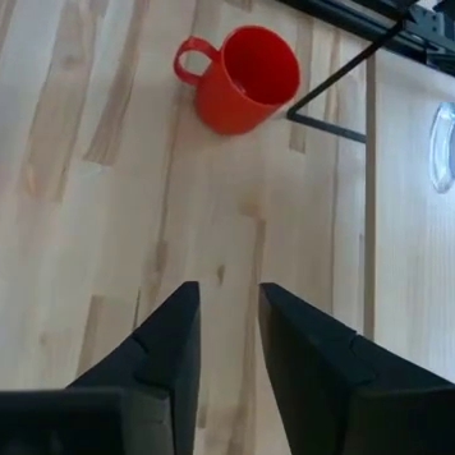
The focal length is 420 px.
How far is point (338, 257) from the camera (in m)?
0.51
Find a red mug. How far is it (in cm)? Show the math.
Position in the image: (240, 109)
Edge pixels: (195, 96), (289, 46)
Span in the image = √((289 − 195)² + (96 − 46)²) = 106 px
Physical span ≈ 10.7 cm
Depth = focal length × physical span / span in the image = 420 × 10.7 / 106 = 42.4 cm
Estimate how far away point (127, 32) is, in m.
0.46
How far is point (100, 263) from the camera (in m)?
0.40
